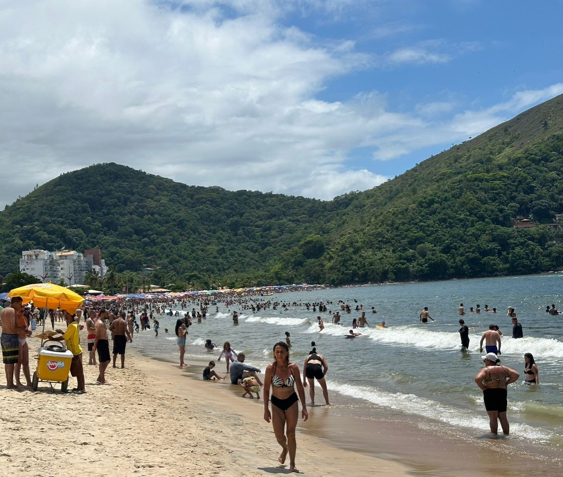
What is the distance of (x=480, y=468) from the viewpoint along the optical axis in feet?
21.4

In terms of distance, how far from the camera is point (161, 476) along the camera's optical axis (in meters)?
5.05

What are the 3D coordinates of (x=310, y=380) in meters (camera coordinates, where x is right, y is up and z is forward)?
(0.54, -2.64, 10.66)

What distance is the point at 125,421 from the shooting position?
7250 mm

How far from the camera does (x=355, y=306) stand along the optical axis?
175 feet

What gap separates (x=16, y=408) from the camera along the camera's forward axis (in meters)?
7.12

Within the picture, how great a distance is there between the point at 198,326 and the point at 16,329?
110 feet

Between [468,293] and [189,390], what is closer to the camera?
[189,390]

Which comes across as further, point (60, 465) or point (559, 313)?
point (559, 313)

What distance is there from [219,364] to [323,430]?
963 cm

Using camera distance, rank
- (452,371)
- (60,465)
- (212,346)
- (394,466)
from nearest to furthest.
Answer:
(60,465), (394,466), (452,371), (212,346)

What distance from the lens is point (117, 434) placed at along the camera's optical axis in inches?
253

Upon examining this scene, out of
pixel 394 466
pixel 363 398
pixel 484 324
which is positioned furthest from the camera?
pixel 484 324

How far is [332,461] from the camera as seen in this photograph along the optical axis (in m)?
6.61

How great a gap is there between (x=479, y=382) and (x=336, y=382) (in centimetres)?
596

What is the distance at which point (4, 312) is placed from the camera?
8.45 meters

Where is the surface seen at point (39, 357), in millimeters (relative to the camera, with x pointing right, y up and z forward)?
(-3577, -1755, 8445)

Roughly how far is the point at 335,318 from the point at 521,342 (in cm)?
1696

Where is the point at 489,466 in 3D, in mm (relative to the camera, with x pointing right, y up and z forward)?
(2396, -2620, 6586)

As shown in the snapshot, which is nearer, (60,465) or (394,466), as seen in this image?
(60,465)

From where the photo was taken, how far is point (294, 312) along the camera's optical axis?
5291cm

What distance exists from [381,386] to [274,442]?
607 cm

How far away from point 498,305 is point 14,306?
138ft
